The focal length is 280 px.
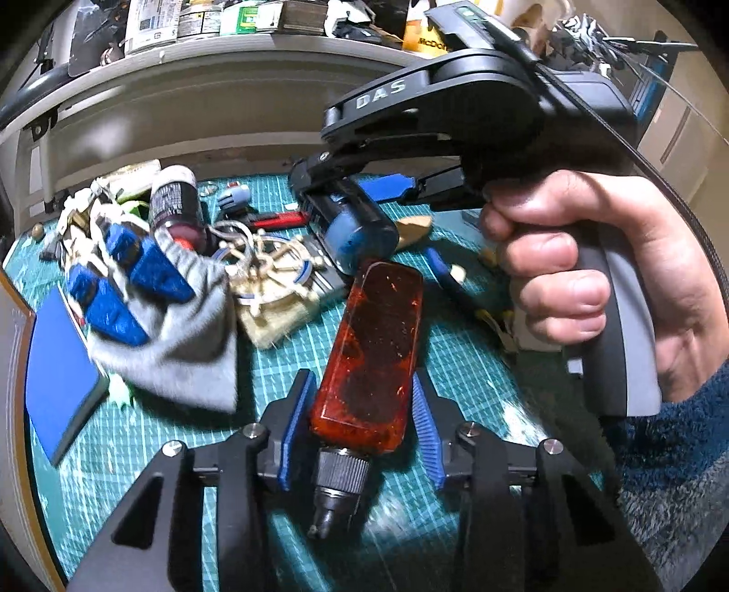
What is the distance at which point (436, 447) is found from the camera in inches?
2.93

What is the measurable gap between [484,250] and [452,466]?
0.205 m

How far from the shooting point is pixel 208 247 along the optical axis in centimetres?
15.7

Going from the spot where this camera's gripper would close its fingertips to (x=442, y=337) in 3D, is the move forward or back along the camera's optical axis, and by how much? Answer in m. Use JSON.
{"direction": "forward", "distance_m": 0.039}

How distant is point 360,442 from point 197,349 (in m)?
0.075

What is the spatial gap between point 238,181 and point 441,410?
0.249m

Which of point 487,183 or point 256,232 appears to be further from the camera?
point 256,232

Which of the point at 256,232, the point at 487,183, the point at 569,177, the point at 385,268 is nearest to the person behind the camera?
the point at 569,177

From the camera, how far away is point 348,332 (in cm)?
11.8

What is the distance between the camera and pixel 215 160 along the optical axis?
0.772 feet

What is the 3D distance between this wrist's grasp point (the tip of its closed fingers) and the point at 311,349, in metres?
0.034

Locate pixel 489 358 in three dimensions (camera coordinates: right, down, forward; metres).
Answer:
(0.081, 0.034, 0.168)

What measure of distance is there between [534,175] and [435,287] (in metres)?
0.121

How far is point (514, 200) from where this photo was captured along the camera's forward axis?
83 mm

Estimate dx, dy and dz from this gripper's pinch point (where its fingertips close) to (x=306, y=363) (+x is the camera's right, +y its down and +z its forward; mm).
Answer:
(-29, -5, 11)

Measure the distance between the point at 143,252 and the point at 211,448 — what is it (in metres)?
0.077

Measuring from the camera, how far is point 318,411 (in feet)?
0.319

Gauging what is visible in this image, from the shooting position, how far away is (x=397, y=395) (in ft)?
0.349

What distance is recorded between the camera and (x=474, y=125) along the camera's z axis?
73 mm

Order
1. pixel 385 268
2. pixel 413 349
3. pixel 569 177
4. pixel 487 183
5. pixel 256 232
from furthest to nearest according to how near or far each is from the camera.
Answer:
1. pixel 256 232
2. pixel 385 268
3. pixel 413 349
4. pixel 487 183
5. pixel 569 177

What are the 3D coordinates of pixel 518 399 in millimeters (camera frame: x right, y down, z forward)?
(98, 60, 153)

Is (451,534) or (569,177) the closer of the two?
(569,177)

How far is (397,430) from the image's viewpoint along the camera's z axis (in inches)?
3.87

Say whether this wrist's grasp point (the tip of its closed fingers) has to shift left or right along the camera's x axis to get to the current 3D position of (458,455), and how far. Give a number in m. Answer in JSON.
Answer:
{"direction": "right", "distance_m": 0.028}

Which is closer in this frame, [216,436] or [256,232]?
[216,436]

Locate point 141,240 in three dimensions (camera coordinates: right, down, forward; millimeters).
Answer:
(-89, -26, 85)

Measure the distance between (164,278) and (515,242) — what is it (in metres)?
0.136
